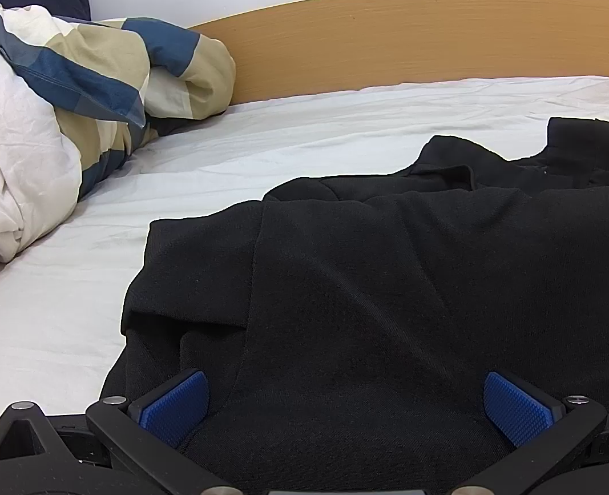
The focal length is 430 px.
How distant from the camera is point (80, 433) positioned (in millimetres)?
85

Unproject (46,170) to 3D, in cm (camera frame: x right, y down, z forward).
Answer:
(-32.2, -9.7, 45.6)

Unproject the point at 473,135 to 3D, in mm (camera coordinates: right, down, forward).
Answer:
(208, -143, 494)

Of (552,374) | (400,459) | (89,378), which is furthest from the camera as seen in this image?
(89,378)

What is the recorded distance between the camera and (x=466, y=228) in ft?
0.61

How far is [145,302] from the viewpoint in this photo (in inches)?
7.02

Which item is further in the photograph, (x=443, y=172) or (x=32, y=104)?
(x=32, y=104)

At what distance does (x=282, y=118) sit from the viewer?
2.497ft

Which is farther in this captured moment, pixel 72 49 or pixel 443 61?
pixel 443 61

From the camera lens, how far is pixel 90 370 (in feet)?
0.77

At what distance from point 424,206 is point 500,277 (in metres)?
0.05

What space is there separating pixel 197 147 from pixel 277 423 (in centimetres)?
63.2

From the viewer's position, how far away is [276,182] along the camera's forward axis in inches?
17.71

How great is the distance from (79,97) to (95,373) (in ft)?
1.40

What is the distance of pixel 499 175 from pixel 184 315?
0.26 m

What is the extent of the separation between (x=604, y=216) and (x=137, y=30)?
847 mm

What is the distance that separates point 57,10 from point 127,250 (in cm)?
90.0

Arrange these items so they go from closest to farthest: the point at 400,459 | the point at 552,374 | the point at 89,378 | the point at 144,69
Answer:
the point at 400,459, the point at 552,374, the point at 89,378, the point at 144,69

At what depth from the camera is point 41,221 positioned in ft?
1.51

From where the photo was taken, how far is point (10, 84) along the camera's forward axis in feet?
1.39

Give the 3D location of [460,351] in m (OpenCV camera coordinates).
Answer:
(0.058, 0.039, 0.151)

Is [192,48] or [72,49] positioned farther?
[192,48]

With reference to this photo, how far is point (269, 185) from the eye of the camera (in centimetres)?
44.4
